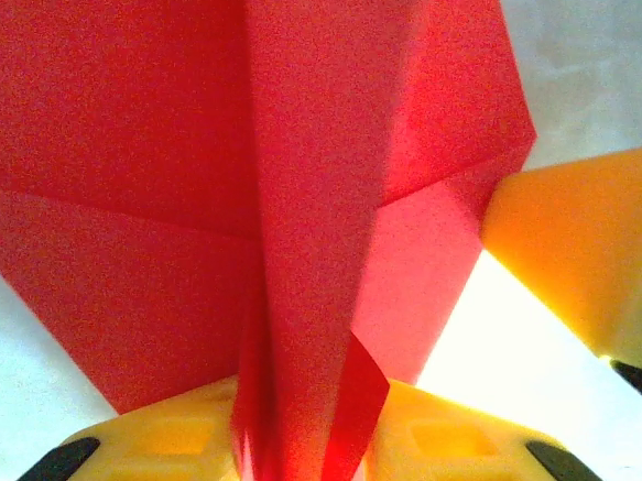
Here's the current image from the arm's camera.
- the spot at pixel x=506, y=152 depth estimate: 3.9 in.
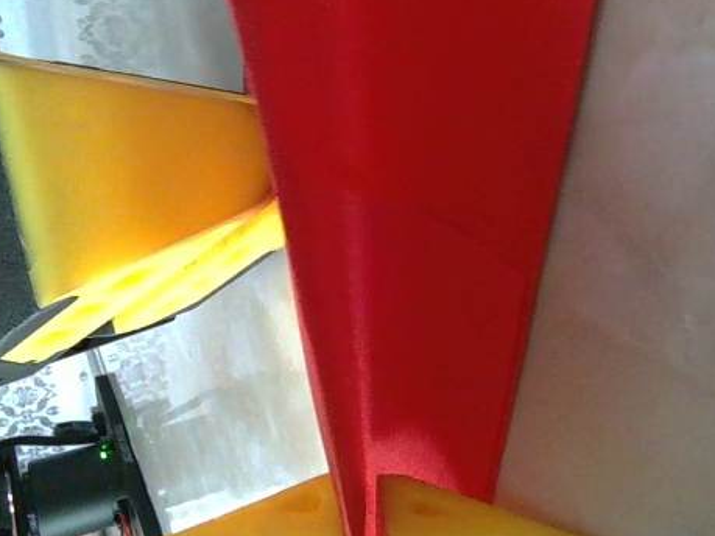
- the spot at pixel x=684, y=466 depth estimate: 2.3 in.
